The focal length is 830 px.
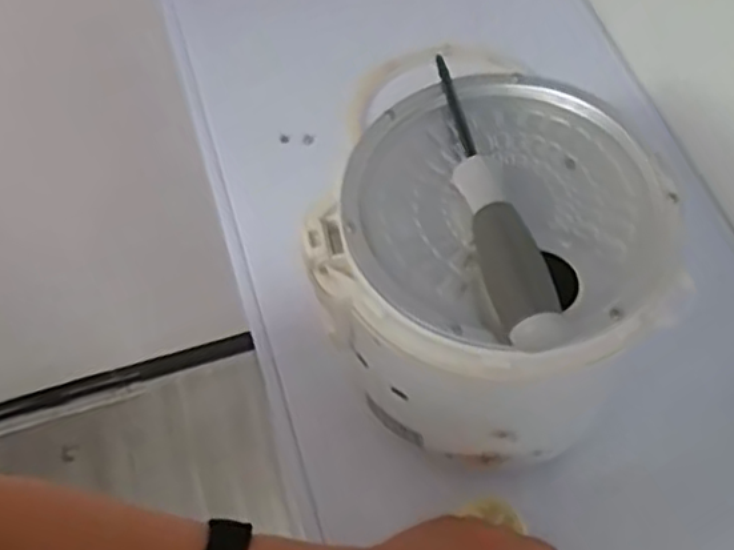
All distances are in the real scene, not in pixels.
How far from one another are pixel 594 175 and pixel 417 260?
0.383 ft

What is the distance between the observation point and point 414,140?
488mm

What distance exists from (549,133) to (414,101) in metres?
0.083

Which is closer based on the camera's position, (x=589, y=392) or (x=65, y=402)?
(x=589, y=392)

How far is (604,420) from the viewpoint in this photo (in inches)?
21.86

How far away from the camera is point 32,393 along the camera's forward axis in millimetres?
1589

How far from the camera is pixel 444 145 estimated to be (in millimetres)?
489

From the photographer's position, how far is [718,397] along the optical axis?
22.05 inches

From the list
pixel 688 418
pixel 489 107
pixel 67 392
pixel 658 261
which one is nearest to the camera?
pixel 658 261

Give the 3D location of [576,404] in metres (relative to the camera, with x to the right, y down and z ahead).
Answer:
(0.143, 0.088, 0.558)

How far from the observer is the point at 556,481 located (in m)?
0.550

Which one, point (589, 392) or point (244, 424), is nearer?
point (589, 392)

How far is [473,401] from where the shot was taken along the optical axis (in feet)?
1.723

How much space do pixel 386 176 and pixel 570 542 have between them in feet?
0.886

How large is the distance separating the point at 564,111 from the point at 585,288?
0.126 meters

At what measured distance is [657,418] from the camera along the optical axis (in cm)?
55.3

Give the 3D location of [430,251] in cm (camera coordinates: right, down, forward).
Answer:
(3.5, -1.3, 45.2)

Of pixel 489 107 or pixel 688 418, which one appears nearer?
pixel 489 107

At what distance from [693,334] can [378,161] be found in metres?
0.269

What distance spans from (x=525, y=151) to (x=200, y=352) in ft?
4.116

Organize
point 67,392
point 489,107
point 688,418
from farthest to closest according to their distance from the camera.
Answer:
point 67,392 → point 688,418 → point 489,107

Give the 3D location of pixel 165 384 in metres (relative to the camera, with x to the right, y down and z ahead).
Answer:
(-0.396, 0.216, 1.690)

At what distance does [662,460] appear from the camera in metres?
0.546
